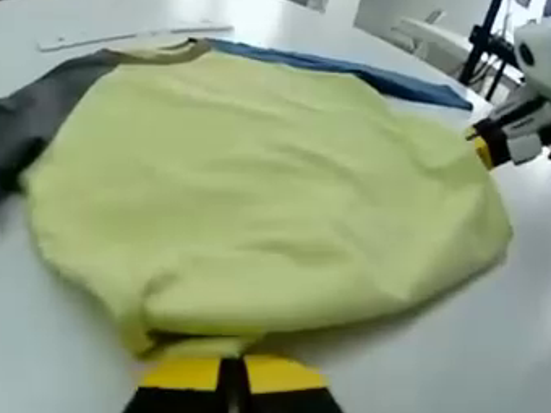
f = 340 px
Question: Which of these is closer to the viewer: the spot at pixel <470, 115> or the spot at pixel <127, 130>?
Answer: the spot at pixel <127, 130>

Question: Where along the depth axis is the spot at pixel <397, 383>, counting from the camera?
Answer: 13.2 cm, roughly.

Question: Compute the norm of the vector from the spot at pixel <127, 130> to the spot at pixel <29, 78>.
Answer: Looks like 16.7 cm.

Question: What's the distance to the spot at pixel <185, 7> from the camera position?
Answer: Estimated at 56.3 cm.

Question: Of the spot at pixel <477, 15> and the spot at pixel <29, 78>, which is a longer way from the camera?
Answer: I'd go with the spot at pixel <477, 15>.

